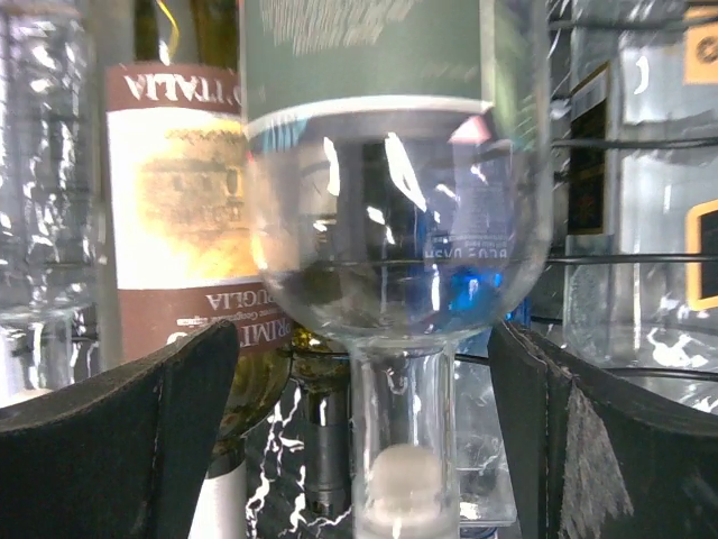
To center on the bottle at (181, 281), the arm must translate left.
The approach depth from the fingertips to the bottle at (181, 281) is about 2.2 cm.
